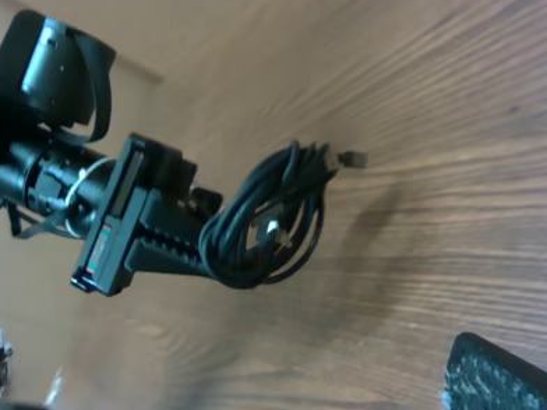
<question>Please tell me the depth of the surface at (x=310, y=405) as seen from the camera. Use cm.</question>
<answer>33.3 cm</answer>
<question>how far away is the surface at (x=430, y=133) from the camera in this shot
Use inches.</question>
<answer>13.0 in</answer>
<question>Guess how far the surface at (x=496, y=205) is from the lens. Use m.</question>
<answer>0.273 m</answer>
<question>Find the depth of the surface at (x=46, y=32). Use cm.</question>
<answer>26.6 cm</answer>
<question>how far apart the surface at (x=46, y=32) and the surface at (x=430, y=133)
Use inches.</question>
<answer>10.5 in</answer>
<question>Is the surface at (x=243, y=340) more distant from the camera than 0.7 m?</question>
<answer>no</answer>
